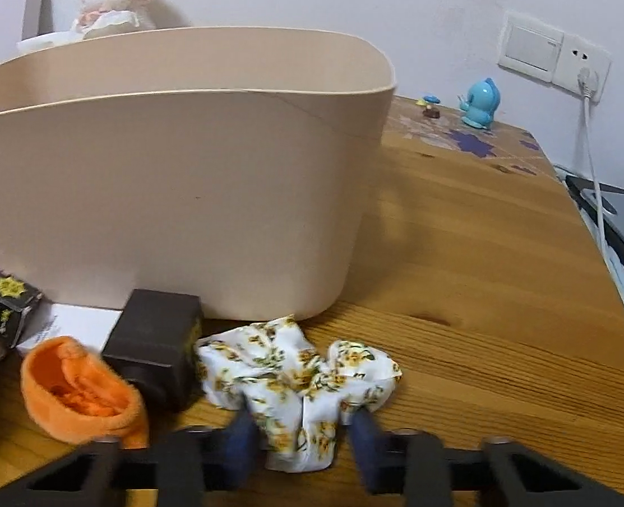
Judge whether the surface at [266, 165] lies more than 30 centimeters away from the camera. Return a boolean.
=> False
Point to the wooden table, then give the depth in cm. If it isn't there, say "None".
=> [479, 288], 24.6 centimeters
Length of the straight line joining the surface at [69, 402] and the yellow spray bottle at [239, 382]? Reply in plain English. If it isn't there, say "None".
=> None
Give a pixel on the basket, and its distance along the optical axis in cm. If it isn't there, say "None".
=> [143, 176], 13.9 centimeters
Give the pixel coordinates of the floral cloth. If it isn't there, say "None".
=> [305, 378]
